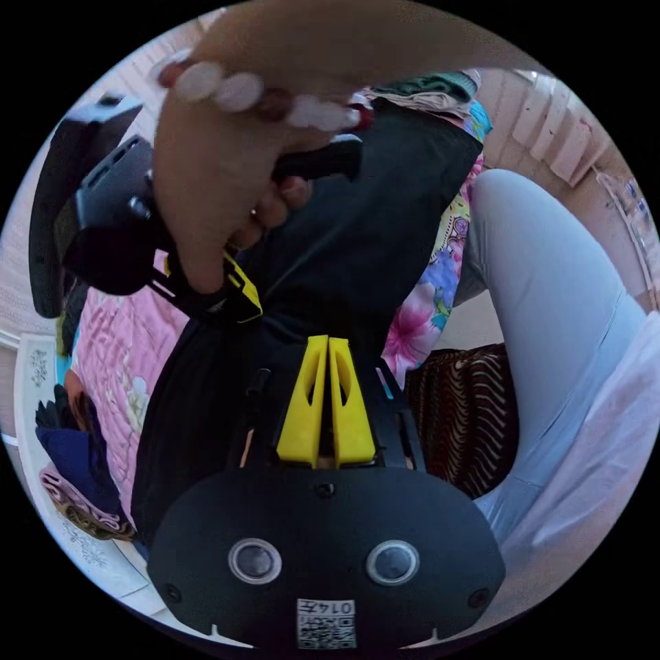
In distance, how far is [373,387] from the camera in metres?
0.087

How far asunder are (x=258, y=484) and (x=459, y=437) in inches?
12.77

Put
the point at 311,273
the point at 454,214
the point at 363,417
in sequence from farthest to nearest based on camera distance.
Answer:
the point at 454,214
the point at 311,273
the point at 363,417

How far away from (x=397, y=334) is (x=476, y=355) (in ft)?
0.473

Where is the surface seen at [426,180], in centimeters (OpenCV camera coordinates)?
(13.0, -21.7, 19.9)

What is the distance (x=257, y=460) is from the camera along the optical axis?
0.056 meters

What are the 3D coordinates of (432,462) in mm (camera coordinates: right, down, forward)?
(190, 241, 299)

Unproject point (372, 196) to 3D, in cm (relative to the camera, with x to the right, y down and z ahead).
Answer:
(4.5, -16.1, 18.8)

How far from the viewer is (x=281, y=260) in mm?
180

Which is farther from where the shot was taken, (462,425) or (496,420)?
(462,425)

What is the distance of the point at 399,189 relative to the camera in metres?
0.193

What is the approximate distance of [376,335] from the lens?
190 millimetres

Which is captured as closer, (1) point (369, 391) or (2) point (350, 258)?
(1) point (369, 391)

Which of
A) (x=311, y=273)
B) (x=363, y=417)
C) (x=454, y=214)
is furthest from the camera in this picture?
(x=454, y=214)

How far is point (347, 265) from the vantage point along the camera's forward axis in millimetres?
182

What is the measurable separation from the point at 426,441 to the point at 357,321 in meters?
0.324

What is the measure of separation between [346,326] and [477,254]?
0.908ft

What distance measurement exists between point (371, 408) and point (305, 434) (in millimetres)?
29

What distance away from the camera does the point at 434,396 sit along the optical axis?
1.164 ft

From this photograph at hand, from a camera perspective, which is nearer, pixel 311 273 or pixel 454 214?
pixel 311 273

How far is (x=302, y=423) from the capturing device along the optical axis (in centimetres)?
7.0

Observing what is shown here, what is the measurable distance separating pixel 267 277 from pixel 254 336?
2.34 inches

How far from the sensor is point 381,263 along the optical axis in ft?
0.613
